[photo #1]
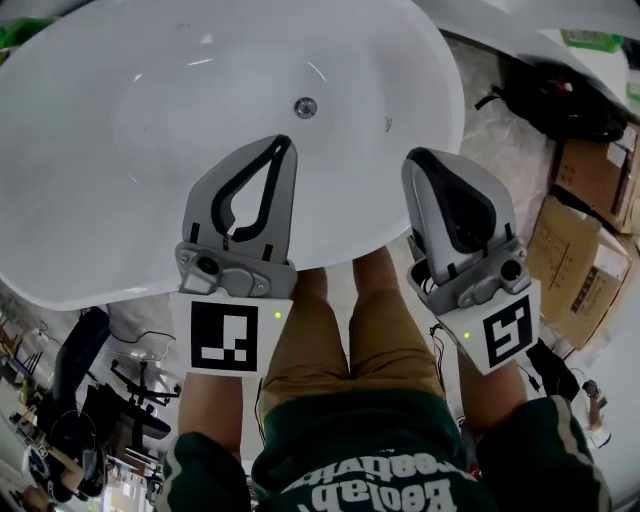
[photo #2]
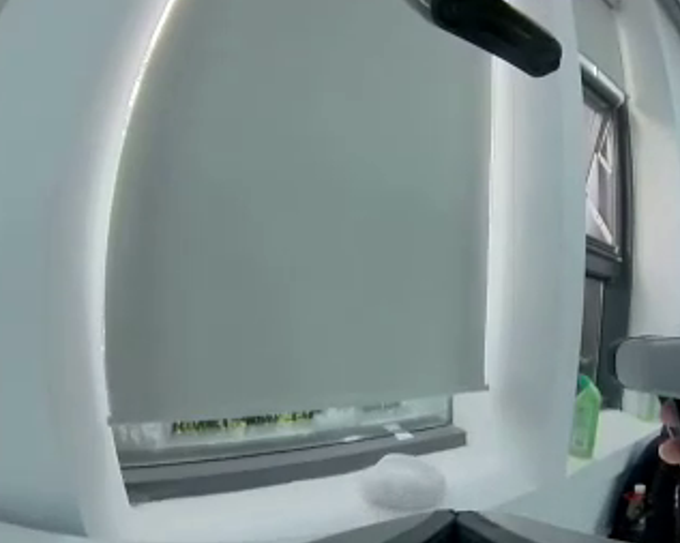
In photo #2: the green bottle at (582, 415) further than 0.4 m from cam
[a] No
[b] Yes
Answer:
[b] Yes
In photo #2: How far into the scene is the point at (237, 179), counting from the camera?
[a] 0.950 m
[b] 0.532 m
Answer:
[b] 0.532 m
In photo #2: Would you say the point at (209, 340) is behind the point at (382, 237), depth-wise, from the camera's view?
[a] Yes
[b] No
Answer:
[b] No
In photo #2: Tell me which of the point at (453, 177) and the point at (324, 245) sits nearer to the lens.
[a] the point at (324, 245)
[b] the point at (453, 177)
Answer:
[a] the point at (324, 245)
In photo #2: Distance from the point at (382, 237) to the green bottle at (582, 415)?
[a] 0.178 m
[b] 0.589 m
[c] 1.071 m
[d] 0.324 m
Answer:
[b] 0.589 m
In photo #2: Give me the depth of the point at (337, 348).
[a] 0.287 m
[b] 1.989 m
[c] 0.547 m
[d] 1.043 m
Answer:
[c] 0.547 m
